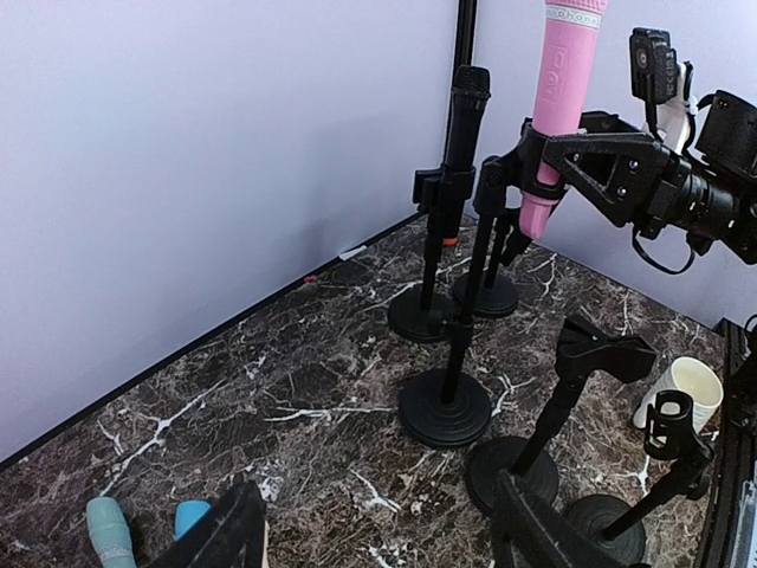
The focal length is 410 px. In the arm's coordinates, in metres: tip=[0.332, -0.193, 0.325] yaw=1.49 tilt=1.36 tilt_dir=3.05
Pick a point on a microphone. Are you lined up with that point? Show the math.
Microphone: at (574, 20)
Going straight down, the gripper lands: below the image
Error right in the image: about 0.117 m
Error up in the image: about 0.200 m
Image right, in the arm's axes = (cos(yaw), sin(yaw)) = (cos(1.49), sin(1.49)) = (0.081, 0.997)
Image up, in the arm's axes = (-sin(yaw), cos(yaw)) = (-0.997, 0.081)
Move = error right * image right + error up * image up = 0.117 * (0.081, 0.997) + 0.200 * (-0.997, 0.081) = (-0.190, 0.133) m
New position = tip + move = (0.332, -0.193) + (-0.190, 0.133) = (0.142, -0.060) m
Distance to move = sqrt((-0.190)^2 + 0.133^2) = 0.232 m
Lined up (within 0.02 m)? 0.232 >= 0.02, so no
